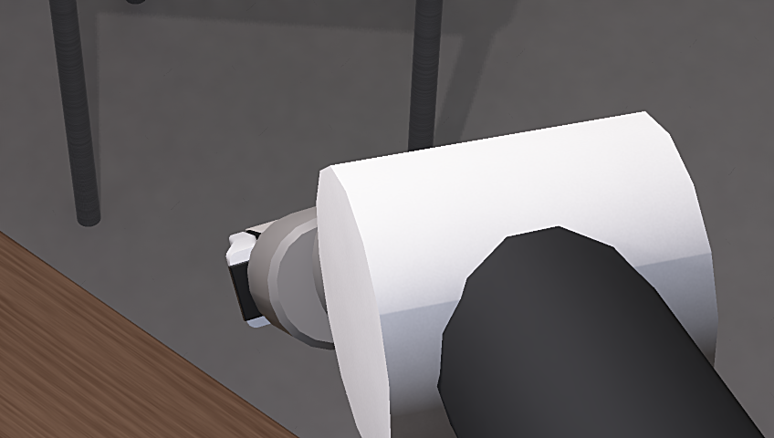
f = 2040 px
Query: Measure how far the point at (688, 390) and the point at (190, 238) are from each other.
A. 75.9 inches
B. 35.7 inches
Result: A
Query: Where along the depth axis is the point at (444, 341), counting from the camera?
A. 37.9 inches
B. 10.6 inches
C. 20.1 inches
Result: C
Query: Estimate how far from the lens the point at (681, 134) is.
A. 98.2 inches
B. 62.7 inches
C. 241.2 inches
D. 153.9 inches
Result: A
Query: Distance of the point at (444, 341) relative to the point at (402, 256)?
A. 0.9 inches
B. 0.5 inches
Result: A
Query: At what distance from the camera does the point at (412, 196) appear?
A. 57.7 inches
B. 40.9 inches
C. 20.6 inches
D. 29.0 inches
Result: C
